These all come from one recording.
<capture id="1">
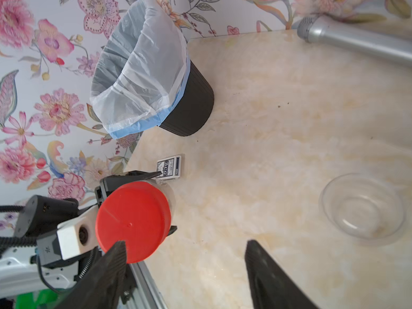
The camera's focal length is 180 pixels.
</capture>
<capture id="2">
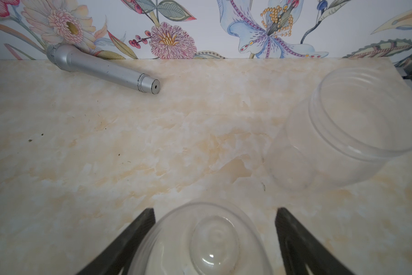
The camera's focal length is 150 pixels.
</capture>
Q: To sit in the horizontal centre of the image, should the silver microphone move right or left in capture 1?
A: left
